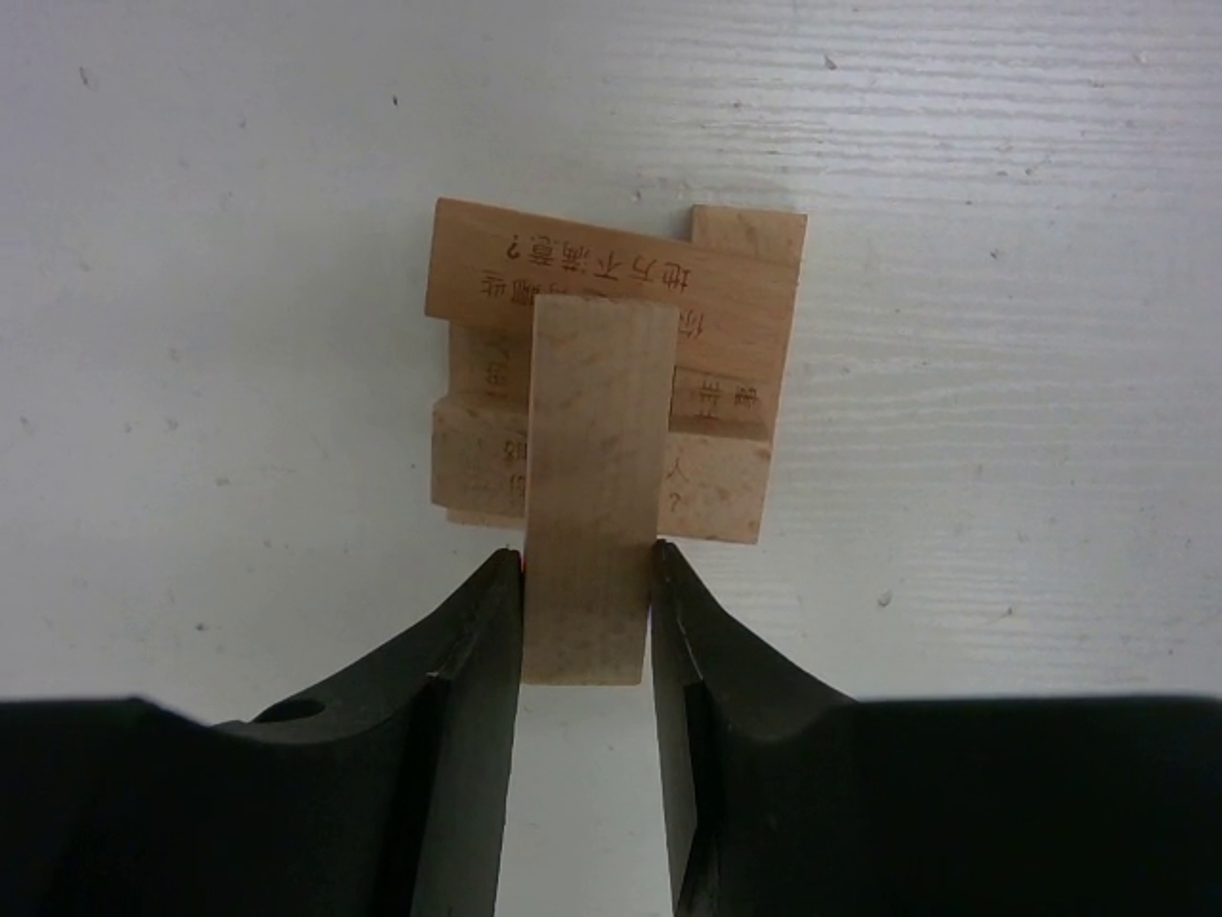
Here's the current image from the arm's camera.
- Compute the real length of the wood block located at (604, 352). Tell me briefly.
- 7.4 cm.
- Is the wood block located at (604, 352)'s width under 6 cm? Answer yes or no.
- yes
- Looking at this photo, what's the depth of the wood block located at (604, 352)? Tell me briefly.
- Approximately 13.4 cm.
